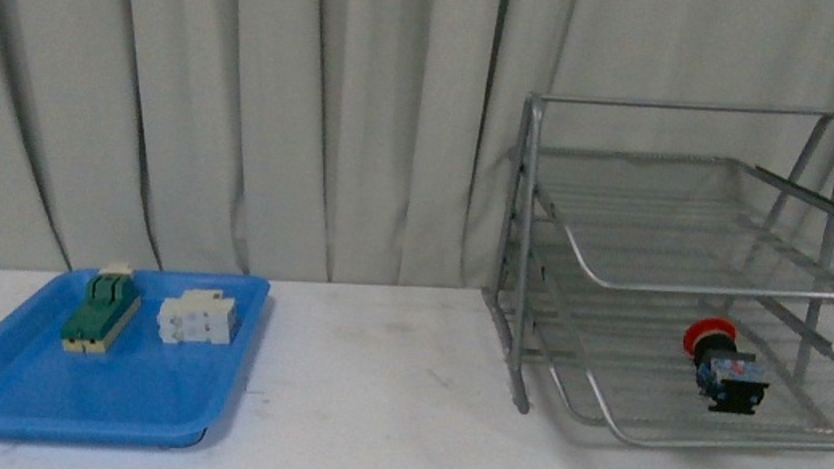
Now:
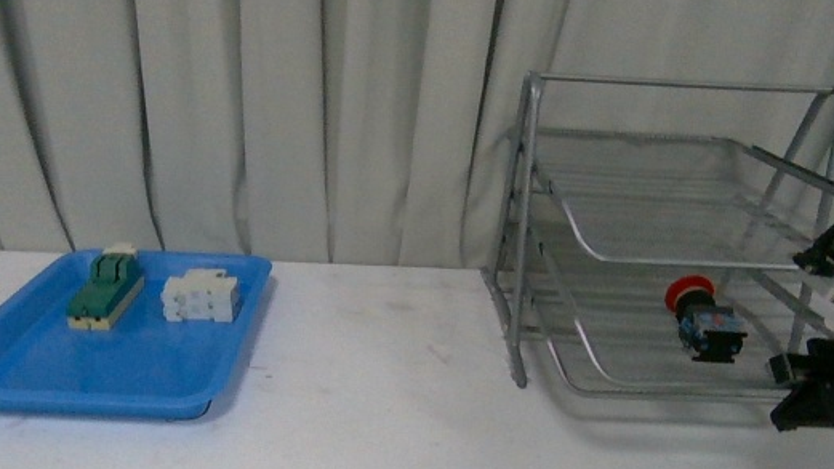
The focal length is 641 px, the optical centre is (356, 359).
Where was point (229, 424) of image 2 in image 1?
[225, 452]
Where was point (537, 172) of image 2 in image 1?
[538, 193]
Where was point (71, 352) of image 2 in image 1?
[64, 376]
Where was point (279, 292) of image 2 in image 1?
[277, 312]
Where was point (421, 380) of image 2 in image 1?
[421, 405]
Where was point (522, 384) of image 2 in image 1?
[524, 410]
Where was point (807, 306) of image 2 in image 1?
[814, 330]
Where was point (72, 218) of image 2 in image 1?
[68, 237]
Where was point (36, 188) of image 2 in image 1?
[31, 206]
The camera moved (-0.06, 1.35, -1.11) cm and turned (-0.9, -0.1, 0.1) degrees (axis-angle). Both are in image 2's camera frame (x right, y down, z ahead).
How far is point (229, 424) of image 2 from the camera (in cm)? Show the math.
In image 1: (225, 452)
Lens distortion: small
Without the rotation = (225, 452) rotated by (0.9, 0.1, -0.1) degrees = (227, 442)
Disparity in y = 442 - 424 = 18 px
Pixels from centre = 442 - 359 = 83 px
Depth = (focal length × move down - pixels from centre × move ahead) / disparity = (641 × 1.35 - 83 × (-1.11)) / 18 = (865.35 - (-92.13)) / 18 = 957.48 / 18 = 53.2 cm
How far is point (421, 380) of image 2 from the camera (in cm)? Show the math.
In image 1: (421, 405)
Lens distortion: small
Without the rotation = (421, 405) rotated by (0.9, 0.1, -0.1) degrees = (422, 395)
Disparity in y = 395 - 380 = 15 px
Pixels from centre = 395 - 359 = 36 px
Depth = (focal length × move down - pixels from centre × move ahead) / disparity = (641 × 1.35 - 36 × (-1.11)) / 15 = (865.35 - (-39.96)) / 15 = 905.31 / 15 = 60.4 cm
